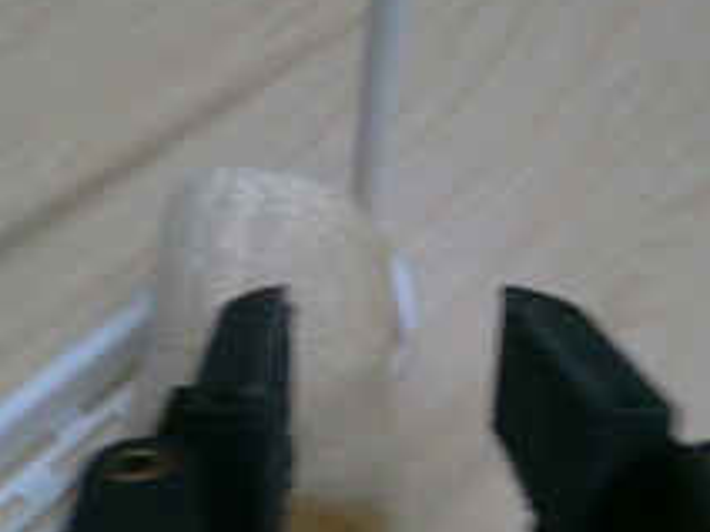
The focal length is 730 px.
### In the actual world, the point at 289,158 is how far from the cream roll located at 339,369? A rough figure will do.
13 centimeters

### So which is further, the point at 149,95 or the cream roll located at 339,369?
The point at 149,95

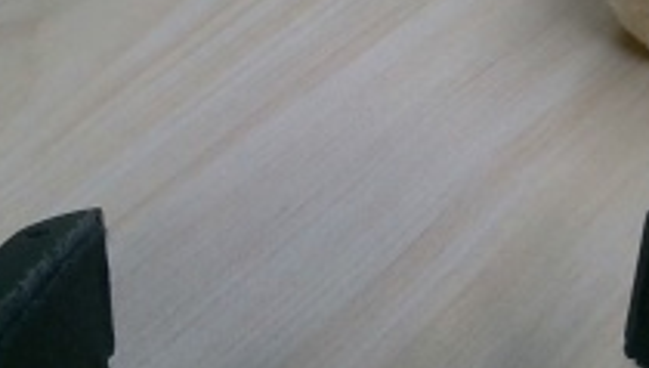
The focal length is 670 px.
### In the actual world, the point at 406,35 is how far from the point at 585,119? A rough figure will do.
5 centimeters

